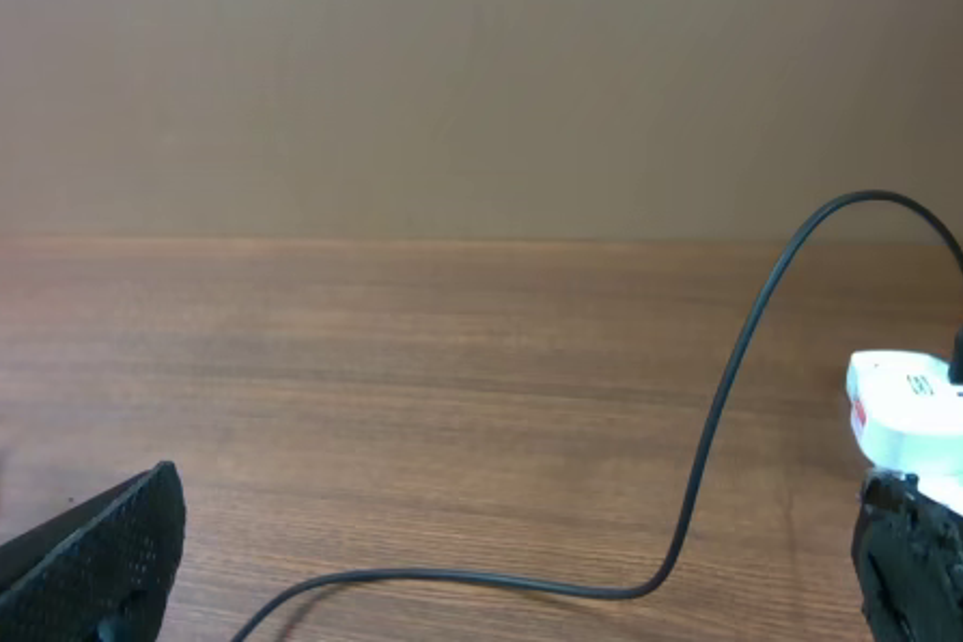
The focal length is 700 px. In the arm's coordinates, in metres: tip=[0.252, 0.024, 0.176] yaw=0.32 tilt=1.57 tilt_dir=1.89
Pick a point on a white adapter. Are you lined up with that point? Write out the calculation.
White adapter: at (938, 427)
Going straight down, the gripper lands: below the image
Offset right in the image ≈ 0.174 m
Offset up in the image ≈ 0.174 m
Image right, in the arm's axes = (cos(yaw), sin(yaw)) = (cos(0.32), sin(0.32)) = (0.949, 0.315)
Image up, in the arm's axes = (-sin(yaw), cos(yaw)) = (-0.315, 0.949)
Move = offset right × image right + offset up × image up = 0.174 × (0.949, 0.315) + 0.174 × (-0.315, 0.949) = (0.110, 0.220) m
New position = tip + move = (0.252, 0.024) + (0.110, 0.220) = (0.362, 0.244) m
Distance to move = √(0.110² + 0.220²) = 0.246 m
Lined up (within 0.02 m)? 0.246 ≥ 0.02, so no
